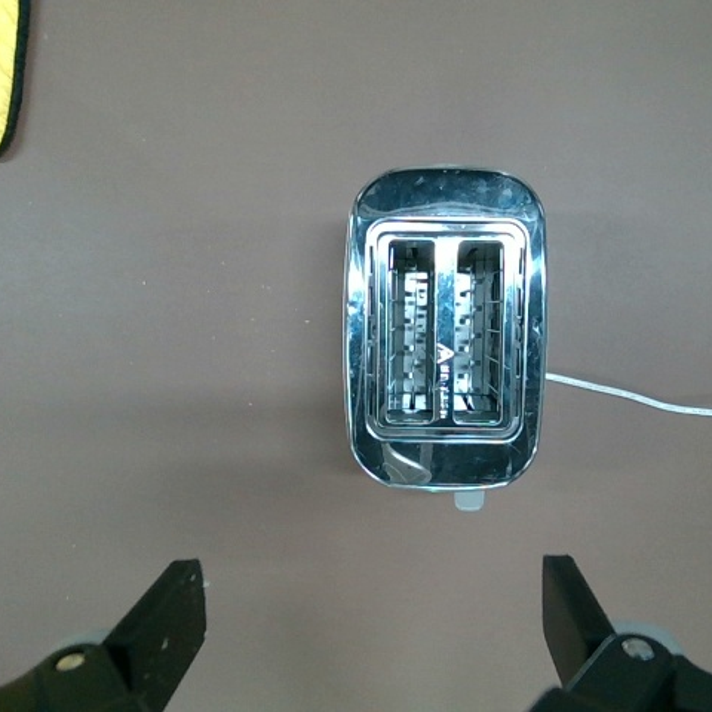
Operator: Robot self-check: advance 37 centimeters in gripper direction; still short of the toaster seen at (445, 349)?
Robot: No
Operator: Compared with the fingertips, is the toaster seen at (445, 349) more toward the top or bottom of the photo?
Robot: Top
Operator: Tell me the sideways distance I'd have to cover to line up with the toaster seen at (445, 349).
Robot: 4 centimeters right
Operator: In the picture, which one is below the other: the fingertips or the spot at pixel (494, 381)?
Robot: The fingertips
